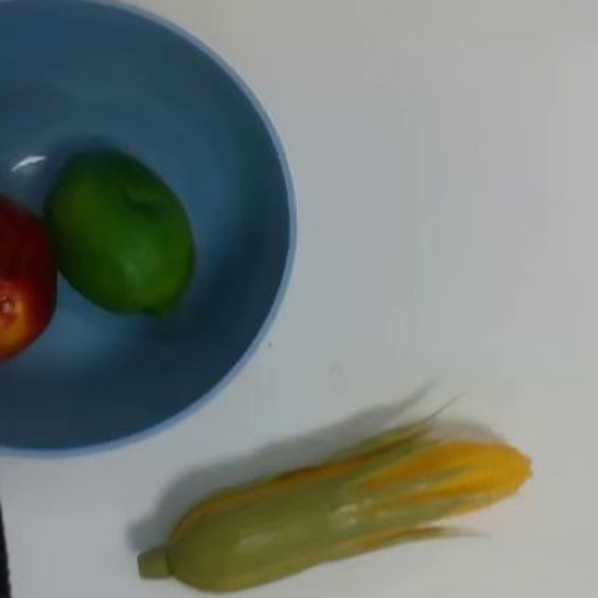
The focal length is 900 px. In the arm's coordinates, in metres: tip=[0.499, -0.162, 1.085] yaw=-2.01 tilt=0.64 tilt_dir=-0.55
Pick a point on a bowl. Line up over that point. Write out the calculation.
Bowl: pixel (216, 99)
Spot straight below the gripper: (235, 545)
Gap right in the picture ≈ -0.013 m
Gap up in the picture ≈ 0.195 m
Picture right, in the arm's axes = (cos(yaw), sin(yaw)) = (cos(-2.01), sin(-2.01)) = (-0.425, -0.905)
Picture up, in the arm's axes = (-sin(yaw), cos(yaw)) = (0.905, -0.425)
Move = gap right × picture right + gap up × picture up = -0.013 × (-0.425, -0.905) + 0.195 × (0.905, -0.425) = (0.182, -0.071) m
Target = tip + move = (0.499, -0.162) + (0.182, -0.071) = (0.681, -0.233) m
Length of the move = √(0.182² + (-0.071)²) = 0.195 m
Lined up before the move (within 0.02 m)? 0.195 ≥ 0.02, so no
